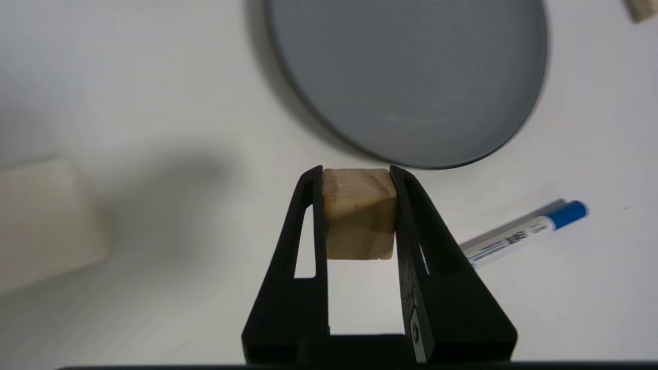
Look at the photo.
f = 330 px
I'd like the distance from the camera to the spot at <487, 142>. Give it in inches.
It's roughly 9.8in from the lens.
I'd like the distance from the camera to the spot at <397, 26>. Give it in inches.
It's roughly 10.1in from the lens.
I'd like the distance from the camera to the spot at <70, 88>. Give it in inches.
It's roughly 8.1in from the lens.
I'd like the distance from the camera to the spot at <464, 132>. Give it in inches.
It's roughly 10.0in from the lens.
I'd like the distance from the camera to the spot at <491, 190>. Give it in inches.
It's roughly 10.6in from the lens.
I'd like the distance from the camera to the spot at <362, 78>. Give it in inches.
It's roughly 9.7in from the lens.
